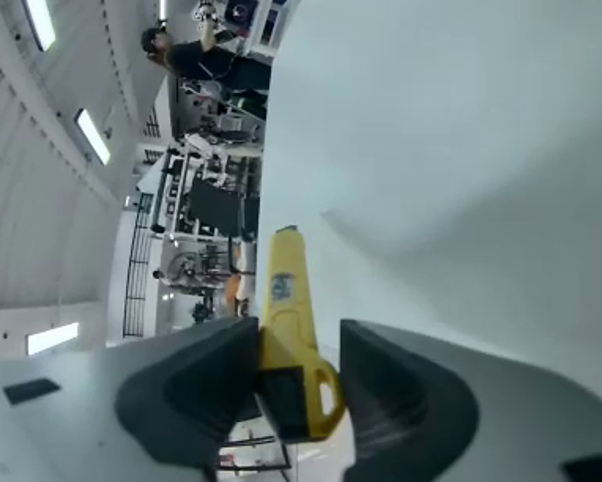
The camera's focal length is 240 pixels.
Which is the more distant of pixel <327, 85> and pixel <388, 21>? Answer in a sentence.
Between pixel <327, 85> and pixel <388, 21>, the object deeper in the scene is pixel <327, 85>.
What depth would a depth sensor at the camera report for pixel <317, 263>? Answer in a sentence.
Seen from the camera, pixel <317, 263> lies at a depth of 24.8 cm.
How far from the camera would you say pixel <328, 66> is? Answer in a sentence.
The camera is separated from pixel <328, 66> by 23.1 cm.
